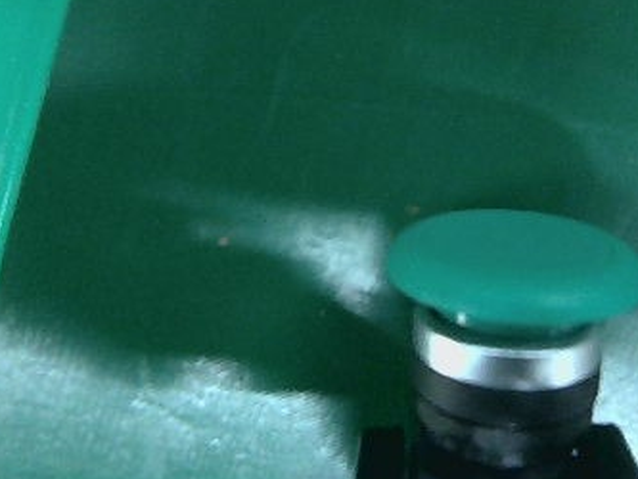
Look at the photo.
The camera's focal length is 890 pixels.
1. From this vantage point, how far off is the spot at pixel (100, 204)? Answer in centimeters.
14.2 cm
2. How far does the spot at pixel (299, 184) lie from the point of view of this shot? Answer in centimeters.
14.2 cm
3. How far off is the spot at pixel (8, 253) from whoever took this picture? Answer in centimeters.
14.5 cm
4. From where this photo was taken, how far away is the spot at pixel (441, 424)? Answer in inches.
5.4 in
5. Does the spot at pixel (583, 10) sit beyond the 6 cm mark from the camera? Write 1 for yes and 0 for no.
1
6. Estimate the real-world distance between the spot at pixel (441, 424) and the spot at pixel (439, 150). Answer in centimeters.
4.2 cm
